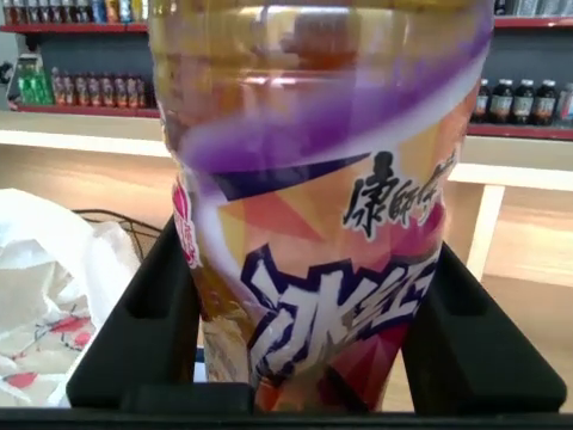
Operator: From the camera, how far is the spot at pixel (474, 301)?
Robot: 8.6 centimeters
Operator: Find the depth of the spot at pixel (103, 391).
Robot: 6.2 centimeters
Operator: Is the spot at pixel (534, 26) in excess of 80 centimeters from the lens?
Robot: yes
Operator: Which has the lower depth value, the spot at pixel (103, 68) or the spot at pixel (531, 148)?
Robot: the spot at pixel (531, 148)
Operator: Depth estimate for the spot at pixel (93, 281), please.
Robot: 37.4 centimeters
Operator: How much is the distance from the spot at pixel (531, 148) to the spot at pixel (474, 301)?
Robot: 44.6 centimeters
